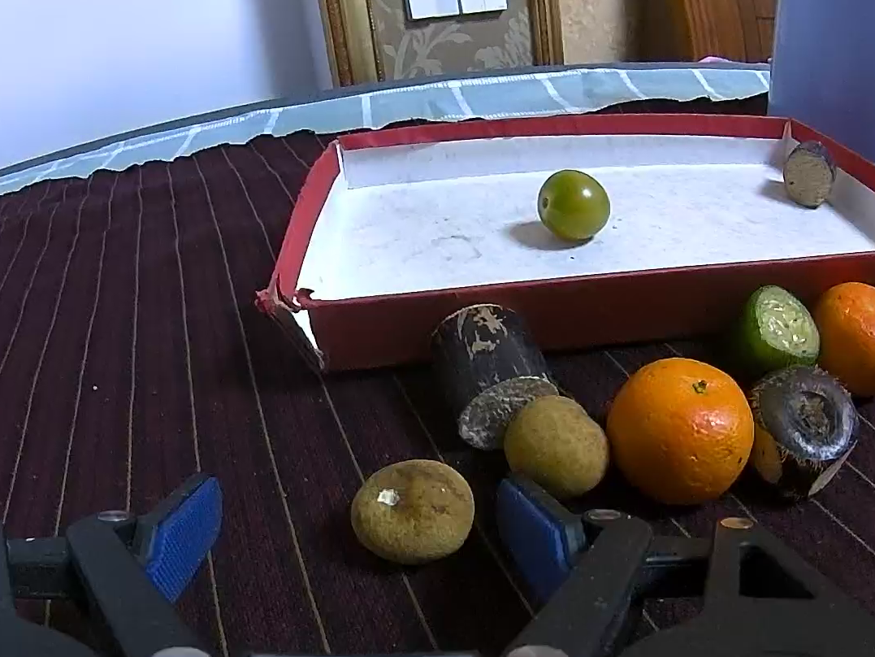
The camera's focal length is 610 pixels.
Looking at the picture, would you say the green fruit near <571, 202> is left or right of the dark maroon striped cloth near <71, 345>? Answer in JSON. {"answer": "right"}
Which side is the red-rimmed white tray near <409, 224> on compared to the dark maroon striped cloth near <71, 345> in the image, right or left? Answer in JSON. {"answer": "right"}
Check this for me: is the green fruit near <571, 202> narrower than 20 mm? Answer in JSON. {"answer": false}
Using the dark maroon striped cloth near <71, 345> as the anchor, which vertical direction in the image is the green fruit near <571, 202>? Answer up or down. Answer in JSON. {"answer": "up"}
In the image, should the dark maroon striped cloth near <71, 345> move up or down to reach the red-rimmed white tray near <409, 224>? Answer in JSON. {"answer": "up"}
